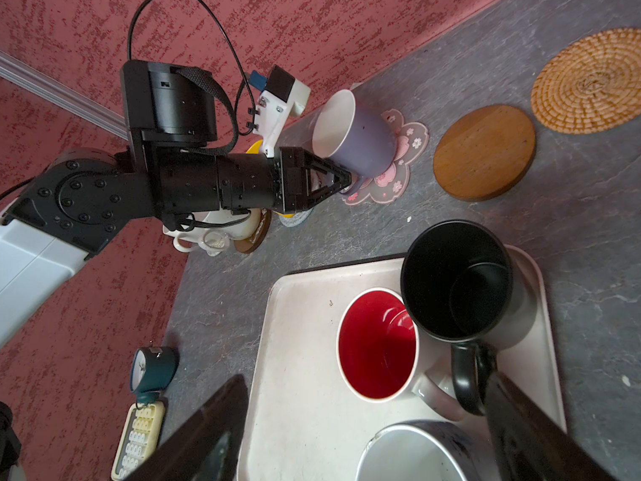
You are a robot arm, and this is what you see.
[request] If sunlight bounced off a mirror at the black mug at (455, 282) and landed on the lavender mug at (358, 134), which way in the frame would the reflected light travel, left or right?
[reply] Left
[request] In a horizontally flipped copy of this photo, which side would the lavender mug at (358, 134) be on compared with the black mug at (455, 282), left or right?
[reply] Right
